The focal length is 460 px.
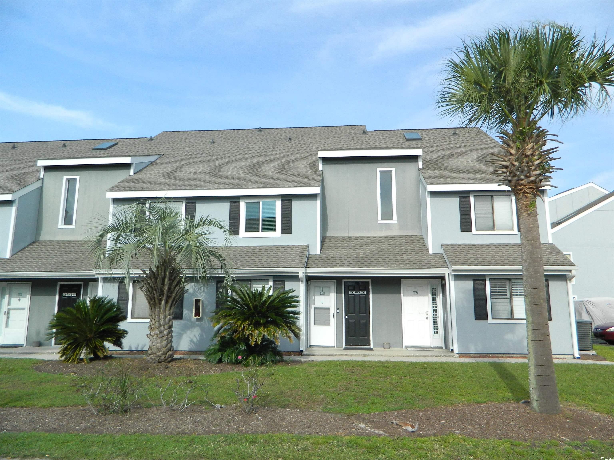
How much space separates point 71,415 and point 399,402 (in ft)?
18.8

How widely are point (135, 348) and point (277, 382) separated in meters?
6.88

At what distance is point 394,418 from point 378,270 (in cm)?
683

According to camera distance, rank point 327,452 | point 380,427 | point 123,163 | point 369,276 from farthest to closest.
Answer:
1. point 123,163
2. point 369,276
3. point 380,427
4. point 327,452

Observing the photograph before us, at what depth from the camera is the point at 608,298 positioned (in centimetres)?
2250

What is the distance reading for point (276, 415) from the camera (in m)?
7.62

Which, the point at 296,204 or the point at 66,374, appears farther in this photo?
the point at 296,204

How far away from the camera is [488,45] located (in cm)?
828

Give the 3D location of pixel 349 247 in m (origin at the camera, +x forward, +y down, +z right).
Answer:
(15.45, 0.58, 1.44)

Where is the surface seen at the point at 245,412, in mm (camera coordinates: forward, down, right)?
(7637, 3061, -1025)

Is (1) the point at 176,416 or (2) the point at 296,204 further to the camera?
(2) the point at 296,204

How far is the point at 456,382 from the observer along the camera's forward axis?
33.0ft

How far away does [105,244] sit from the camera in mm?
15328

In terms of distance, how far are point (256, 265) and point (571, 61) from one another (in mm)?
9729

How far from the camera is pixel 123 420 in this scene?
729 cm

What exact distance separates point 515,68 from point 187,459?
818 cm

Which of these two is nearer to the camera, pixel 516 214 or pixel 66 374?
pixel 66 374

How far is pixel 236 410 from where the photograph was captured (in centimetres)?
782

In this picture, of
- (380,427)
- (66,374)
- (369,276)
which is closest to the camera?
(380,427)

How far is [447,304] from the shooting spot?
14.4 m

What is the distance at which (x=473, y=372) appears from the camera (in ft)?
36.0

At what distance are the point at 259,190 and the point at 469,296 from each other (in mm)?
7585

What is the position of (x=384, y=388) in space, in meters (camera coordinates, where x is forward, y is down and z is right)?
(9.49, 3.30, 1.61)
